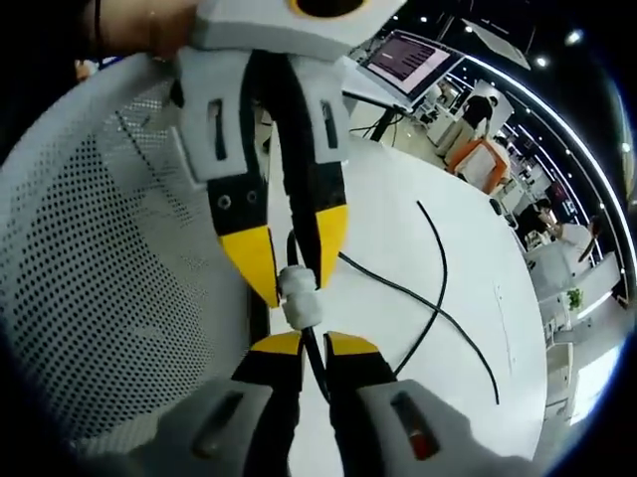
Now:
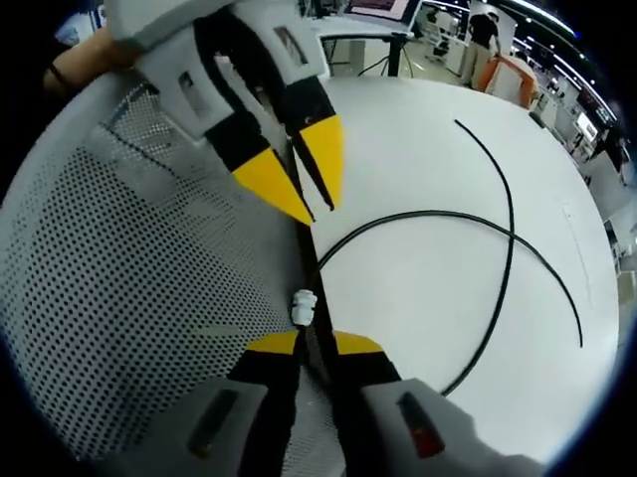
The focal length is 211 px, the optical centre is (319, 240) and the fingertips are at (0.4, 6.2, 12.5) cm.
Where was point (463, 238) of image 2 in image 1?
[390, 305]
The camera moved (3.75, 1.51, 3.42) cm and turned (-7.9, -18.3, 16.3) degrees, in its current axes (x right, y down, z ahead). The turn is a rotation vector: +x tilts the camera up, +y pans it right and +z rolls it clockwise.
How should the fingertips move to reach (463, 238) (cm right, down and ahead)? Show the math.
Same point in image 1: (390, 305)
Lens distortion: too large to triangulate
Depth ≈ 20.7 cm
Right of the camera ≈ 17.1 cm
Down from the camera ≈ -0.2 cm
Offset = (right, down, depth) - fingertips = (17.1, -0.2, 20.7) - (0.4, 6.2, 12.5) = (16.7, -6.4, 8.2) cm
Between the fingers? no
